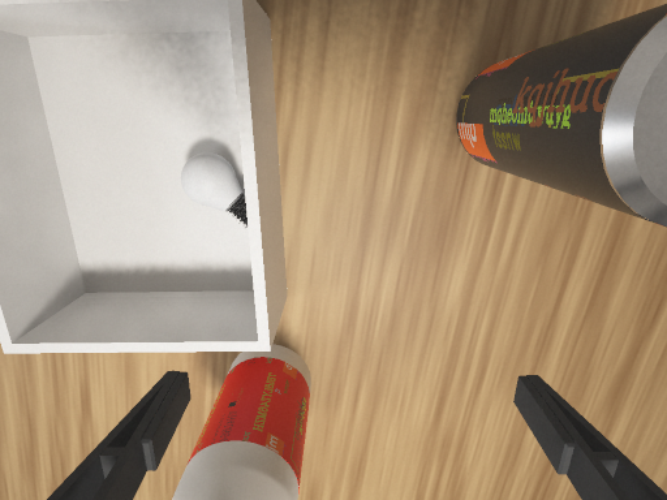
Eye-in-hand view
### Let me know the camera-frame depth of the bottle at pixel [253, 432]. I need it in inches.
7.4 in

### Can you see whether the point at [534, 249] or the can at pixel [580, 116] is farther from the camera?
the point at [534, 249]

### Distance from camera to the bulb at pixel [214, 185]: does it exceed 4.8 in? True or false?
true

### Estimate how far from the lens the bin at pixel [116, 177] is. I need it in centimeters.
22.6 cm

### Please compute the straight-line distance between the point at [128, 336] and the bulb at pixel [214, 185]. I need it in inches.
3.3 in

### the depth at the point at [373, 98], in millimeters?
213 mm

